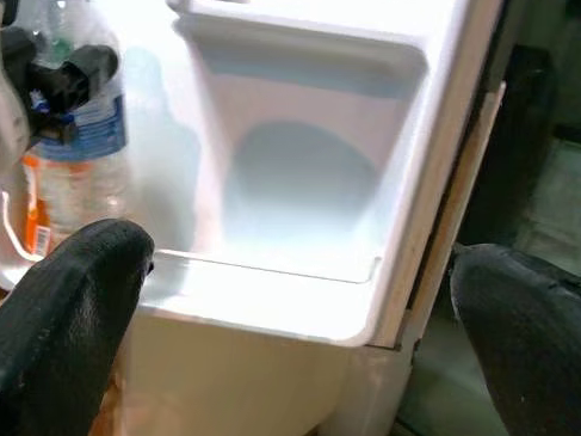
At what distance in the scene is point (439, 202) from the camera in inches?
13.48

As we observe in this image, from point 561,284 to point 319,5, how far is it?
0.253m

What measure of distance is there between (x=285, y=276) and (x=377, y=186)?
10.3 cm

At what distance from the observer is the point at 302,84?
13.39 inches

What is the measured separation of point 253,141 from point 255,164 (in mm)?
18

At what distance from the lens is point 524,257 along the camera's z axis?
0.286 ft

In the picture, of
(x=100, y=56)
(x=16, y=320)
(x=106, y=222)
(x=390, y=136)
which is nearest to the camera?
(x=16, y=320)

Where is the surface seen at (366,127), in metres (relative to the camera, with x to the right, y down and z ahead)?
(0.054, -0.065, 0.347)

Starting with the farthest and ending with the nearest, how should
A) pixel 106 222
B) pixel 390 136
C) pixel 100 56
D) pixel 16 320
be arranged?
pixel 390 136, pixel 100 56, pixel 106 222, pixel 16 320

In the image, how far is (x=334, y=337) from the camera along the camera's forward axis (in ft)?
1.165

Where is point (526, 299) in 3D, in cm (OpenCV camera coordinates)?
(3.8, 1.3, 7.9)

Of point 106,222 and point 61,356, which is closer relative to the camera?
point 61,356

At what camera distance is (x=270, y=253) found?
39.2 cm

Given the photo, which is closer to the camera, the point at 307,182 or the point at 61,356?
the point at 61,356

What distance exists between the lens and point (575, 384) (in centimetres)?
6.9

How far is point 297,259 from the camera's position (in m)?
0.393

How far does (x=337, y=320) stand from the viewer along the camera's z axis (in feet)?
1.198

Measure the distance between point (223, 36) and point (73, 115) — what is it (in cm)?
11.3

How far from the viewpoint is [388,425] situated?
3.449 feet

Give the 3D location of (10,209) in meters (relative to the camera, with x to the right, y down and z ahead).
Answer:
(-0.208, -0.006, 0.340)

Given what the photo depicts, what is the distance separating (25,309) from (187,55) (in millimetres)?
306

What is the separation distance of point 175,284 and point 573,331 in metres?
0.330
